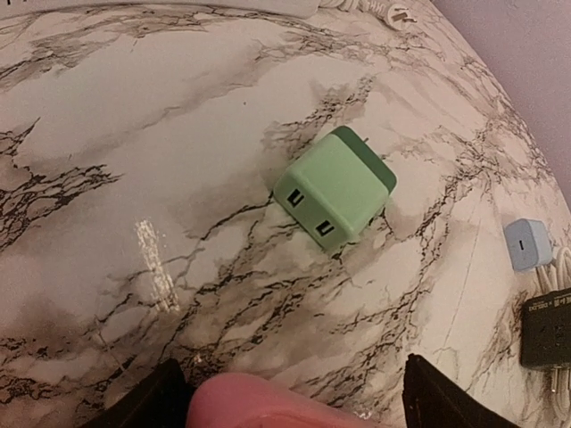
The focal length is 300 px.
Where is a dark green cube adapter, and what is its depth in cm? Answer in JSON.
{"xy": [334, 189], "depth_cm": 12.2}
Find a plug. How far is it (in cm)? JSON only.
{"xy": [526, 235], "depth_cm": 19.5}
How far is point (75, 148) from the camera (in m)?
0.11
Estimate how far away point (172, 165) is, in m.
0.13
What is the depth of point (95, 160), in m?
0.11
